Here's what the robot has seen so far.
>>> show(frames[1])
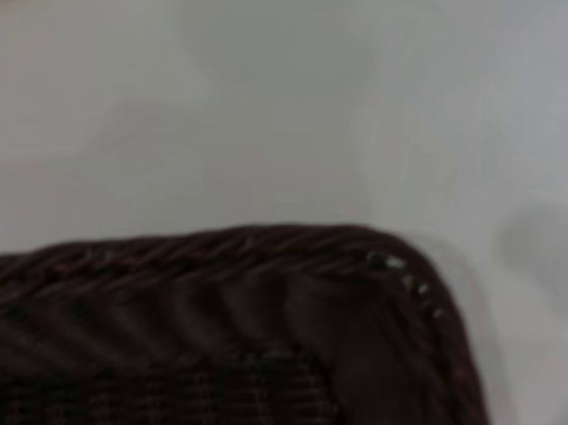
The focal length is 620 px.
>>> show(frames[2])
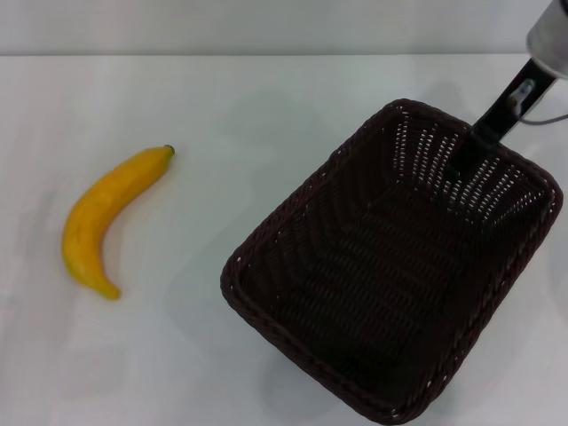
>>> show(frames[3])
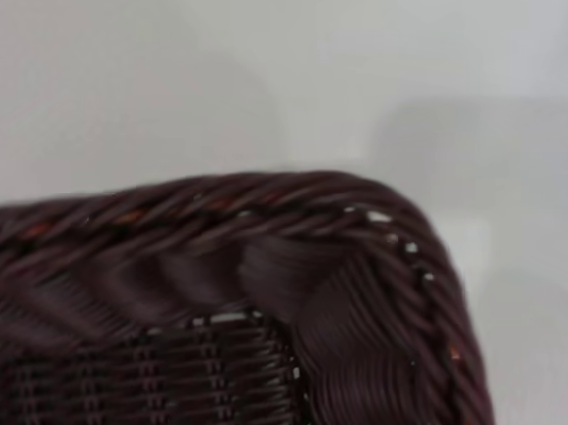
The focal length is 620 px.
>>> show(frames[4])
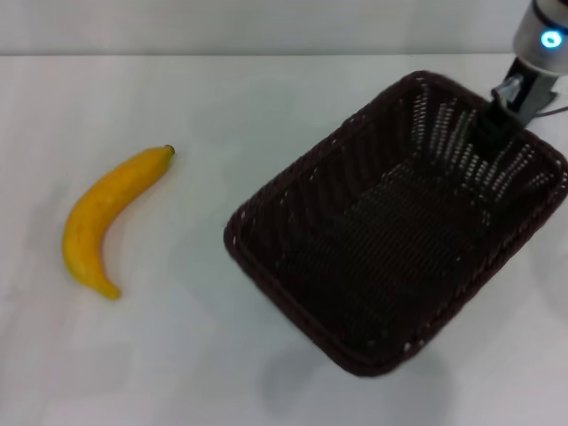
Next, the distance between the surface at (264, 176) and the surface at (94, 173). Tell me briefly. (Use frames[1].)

Somewhere around 0.090 m.

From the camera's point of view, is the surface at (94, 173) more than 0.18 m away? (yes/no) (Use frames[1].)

yes

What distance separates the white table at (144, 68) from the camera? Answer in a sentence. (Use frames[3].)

It's 0.298 m away.

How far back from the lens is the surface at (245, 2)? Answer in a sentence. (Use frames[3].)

I'd say 0.311 m.

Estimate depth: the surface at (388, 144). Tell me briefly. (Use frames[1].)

Estimated at 0.330 m.

